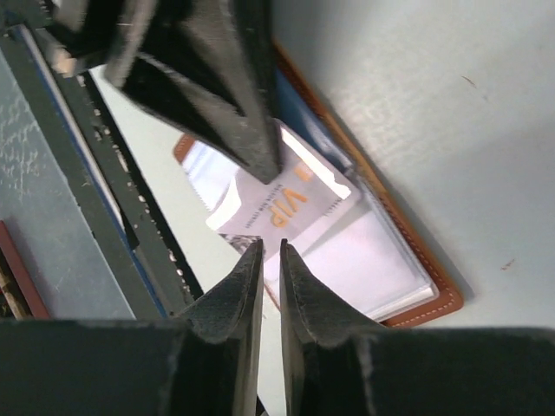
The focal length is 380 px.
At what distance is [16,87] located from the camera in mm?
394

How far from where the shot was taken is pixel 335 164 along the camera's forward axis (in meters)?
0.169

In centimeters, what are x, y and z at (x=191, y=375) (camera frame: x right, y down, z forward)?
(-0.9, 1.7, 3.7)

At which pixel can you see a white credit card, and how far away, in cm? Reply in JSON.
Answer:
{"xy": [296, 201], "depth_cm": 18.2}

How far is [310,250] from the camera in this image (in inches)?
7.49

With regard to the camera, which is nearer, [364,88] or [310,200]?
[364,88]

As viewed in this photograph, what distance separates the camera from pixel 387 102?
0.153m

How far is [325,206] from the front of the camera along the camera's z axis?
0.574ft

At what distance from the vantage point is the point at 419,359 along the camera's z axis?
31 mm

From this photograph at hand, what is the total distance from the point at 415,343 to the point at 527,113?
0.124 meters

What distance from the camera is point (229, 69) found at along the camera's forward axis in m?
0.151

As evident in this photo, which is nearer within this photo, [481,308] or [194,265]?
[481,308]

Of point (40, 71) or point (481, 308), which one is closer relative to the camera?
point (481, 308)

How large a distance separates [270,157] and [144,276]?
22.5cm

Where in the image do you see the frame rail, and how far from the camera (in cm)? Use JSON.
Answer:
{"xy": [101, 218], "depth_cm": 35.6}

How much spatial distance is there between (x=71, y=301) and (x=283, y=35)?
49.4 cm

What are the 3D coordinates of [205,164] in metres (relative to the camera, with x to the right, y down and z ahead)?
(-0.042, -0.026, 0.221)

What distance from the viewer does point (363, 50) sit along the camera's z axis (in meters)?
0.152

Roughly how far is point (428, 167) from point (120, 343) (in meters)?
0.143
